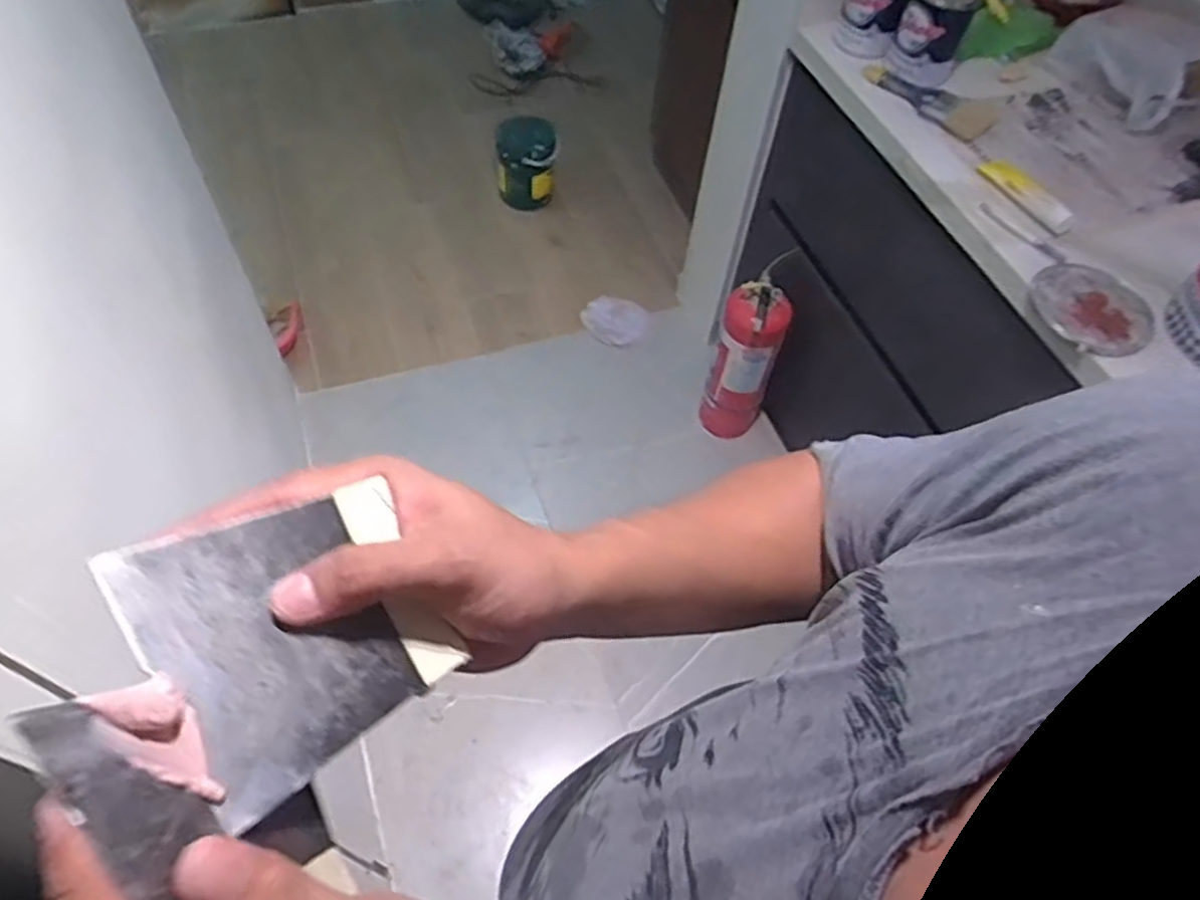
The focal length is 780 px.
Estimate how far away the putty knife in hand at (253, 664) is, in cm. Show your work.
Edges: (103, 552), (249, 829)
True size across the view: about 11.3 cm
Size in the image = sqrt((249 - 103)^2 + (829 - 552)^2) = 313 px
Depth = focal length * true size / size in the image = 780 * 11.3 / 313 = 28.2 cm
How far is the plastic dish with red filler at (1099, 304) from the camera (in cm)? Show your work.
Edges: (1037, 272), (1146, 346)
True size across the view: about 17.2 cm
Size in the image = sqrt((1146 - 1037)^2 + (346 - 272)^2) = 132 px
Depth = focal length * true size / size in the image = 780 * 17.2 / 132 = 101.6 cm
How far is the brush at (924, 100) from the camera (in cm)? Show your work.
Edges: (862, 75), (998, 119)
True size across the view: about 22.7 cm
Size in the image = sqrt((998 - 862)^2 + (119 - 75)^2) = 143 px
Depth = focal length * true size / size in the image = 780 * 22.7 / 143 = 123.8 cm
